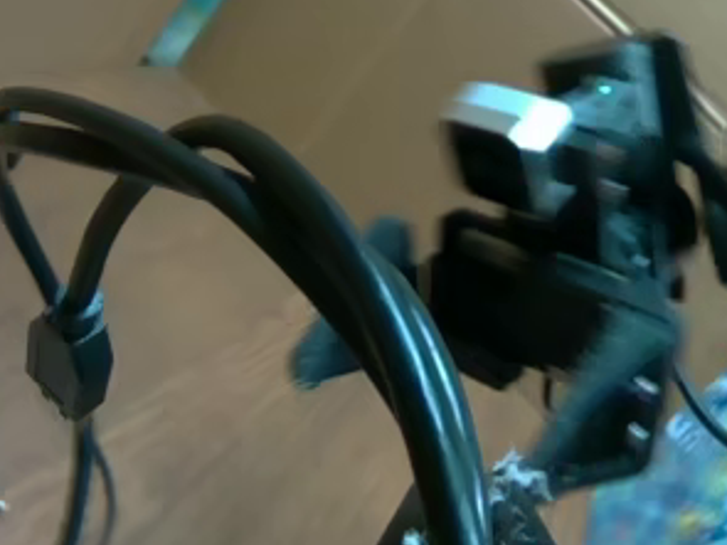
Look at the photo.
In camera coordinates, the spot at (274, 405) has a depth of 769 millimeters.
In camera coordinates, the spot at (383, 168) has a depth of 1067 millimeters.
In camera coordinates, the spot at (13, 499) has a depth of 557 millimeters.
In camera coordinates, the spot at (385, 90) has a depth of 1035 millimeters.
